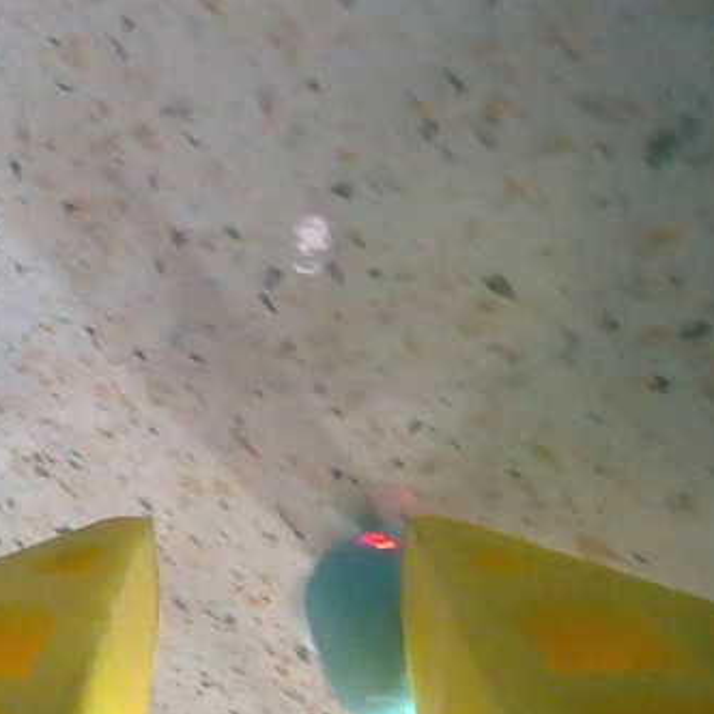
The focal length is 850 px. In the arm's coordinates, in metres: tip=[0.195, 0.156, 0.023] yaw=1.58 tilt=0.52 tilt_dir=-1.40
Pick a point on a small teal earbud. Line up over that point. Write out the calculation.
Small teal earbud: at (353, 646)
Where the gripper would land: (340, 466)
Offset right in the image ≈ 0.006 m
Offset up in the image ≈ -0.025 m
Image right, in the arm's axes = (cos(yaw), sin(yaw)) = (cos(1.58), sin(1.58)) = (-0.009, 1.000)
Image up, in the arm's axes = (-sin(yaw), cos(yaw)) = (-1.000, -0.009)
Move = offset right × image right + offset up × image up = 0.006 × (-0.009, 1.000) + (-0.025) × (-1.000, -0.009) = (0.025, 0.006) m
Target = tip + move = (0.195, 0.156) + (0.025, 0.006) = (0.220, 0.162) m
Length of the move = √(0.025² + 0.006²) = 0.026 m
Lined up before moving (within 0.02 m)? 0.026 ≥ 0.02, so no
